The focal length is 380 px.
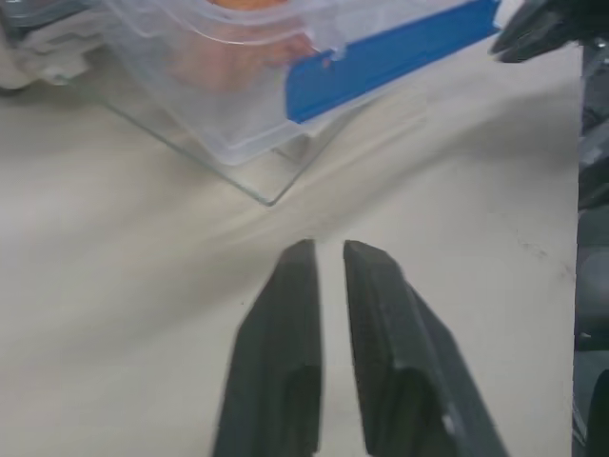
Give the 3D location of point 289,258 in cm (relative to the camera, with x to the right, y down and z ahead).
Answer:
(-0.3, 0.6, 8.3)

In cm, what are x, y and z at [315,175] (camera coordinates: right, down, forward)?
(0.6, -2.9, 20.3)

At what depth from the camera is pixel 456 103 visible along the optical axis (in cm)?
25.5

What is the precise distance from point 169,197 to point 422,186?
0.440 feet

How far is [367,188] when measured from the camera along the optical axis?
0.667ft

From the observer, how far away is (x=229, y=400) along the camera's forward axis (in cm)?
6.0

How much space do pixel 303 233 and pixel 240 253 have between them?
0.104 ft

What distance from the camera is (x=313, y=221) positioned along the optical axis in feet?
0.613

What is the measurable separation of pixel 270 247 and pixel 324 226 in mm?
30

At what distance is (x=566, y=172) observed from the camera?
23.5 cm

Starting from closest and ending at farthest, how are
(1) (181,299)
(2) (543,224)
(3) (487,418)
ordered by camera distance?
(3) (487,418) < (1) (181,299) < (2) (543,224)

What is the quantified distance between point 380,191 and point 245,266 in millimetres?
84

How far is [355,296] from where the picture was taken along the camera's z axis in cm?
7.6

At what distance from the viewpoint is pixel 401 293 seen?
7.1cm

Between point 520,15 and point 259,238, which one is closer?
point 259,238

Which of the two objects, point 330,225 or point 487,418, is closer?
point 487,418

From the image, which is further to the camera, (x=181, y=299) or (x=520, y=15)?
(x=520, y=15)

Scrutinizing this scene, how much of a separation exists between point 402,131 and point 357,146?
0.034 metres

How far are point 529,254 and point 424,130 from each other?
95 millimetres

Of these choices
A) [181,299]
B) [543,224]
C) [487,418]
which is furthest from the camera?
[543,224]

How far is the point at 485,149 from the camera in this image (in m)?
0.235

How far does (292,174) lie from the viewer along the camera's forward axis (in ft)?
0.658

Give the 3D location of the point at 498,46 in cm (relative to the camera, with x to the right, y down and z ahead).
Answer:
(13.3, -12.7, 25.5)
